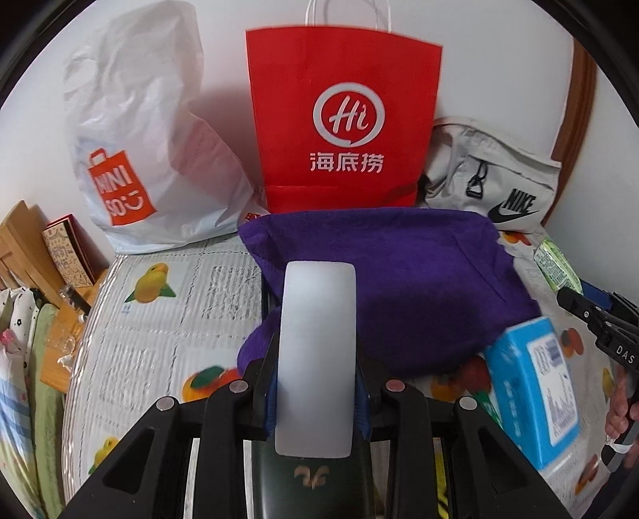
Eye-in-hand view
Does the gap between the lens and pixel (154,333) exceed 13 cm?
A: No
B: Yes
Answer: B
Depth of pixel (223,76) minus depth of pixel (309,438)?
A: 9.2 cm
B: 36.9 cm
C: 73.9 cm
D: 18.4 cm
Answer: D
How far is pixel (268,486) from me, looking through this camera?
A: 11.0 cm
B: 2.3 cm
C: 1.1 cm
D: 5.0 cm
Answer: A
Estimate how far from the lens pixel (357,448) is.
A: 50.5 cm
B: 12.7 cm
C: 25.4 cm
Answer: B
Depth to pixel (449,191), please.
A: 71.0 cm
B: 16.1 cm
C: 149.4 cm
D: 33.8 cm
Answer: D
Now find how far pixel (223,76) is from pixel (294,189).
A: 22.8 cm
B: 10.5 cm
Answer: A
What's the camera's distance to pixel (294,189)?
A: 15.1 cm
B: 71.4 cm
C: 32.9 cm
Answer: C
